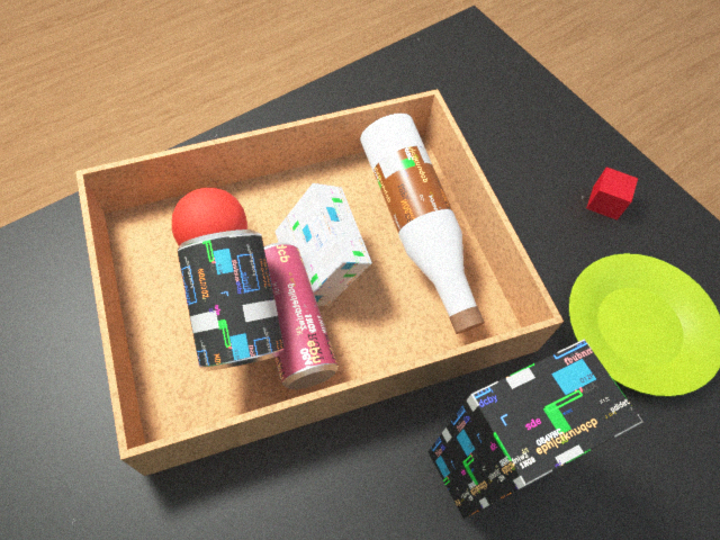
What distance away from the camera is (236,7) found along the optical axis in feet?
6.613

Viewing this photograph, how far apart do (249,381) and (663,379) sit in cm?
40.7

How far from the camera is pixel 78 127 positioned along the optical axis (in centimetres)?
173.4

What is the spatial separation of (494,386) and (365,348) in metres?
0.218

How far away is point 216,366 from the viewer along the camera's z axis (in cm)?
48.9

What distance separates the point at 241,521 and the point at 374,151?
1.244 ft

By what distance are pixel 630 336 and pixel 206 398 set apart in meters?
0.435

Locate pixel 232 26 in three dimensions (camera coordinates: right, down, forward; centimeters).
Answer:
(-41.8, -79.7, 197.1)

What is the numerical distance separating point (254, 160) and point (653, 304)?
460 millimetres

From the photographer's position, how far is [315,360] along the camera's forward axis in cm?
53.3

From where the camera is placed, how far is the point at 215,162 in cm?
66.0

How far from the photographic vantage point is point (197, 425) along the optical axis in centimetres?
56.6

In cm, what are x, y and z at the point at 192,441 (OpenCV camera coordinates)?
(-13.9, 14.3, 50.1)

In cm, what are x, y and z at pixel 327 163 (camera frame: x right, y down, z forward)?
(-3.9, -12.7, 72.2)

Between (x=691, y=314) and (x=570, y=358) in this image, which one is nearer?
(x=570, y=358)

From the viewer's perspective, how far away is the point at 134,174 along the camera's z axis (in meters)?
0.633

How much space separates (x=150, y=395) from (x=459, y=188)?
0.396 metres

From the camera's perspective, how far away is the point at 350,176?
0.715m

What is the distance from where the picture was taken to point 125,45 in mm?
1902
